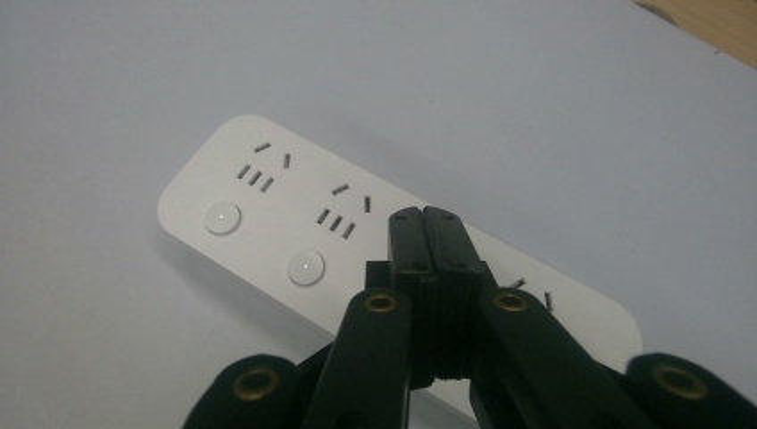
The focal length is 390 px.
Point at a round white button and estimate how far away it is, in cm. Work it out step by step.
Position in the image: (306, 269)
Edges: (288, 268), (324, 268)
Size in the image = 324 - 288 = 36 px
Physical size ~ 1.4 cm
Distance = focal length * physical size / size in the image = 390 * 1.4 / 36 = 15.2 cm
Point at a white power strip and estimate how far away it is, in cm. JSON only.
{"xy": [274, 208], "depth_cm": 16.3}
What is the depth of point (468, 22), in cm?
25.3
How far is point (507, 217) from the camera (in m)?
0.200
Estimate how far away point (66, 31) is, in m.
0.240
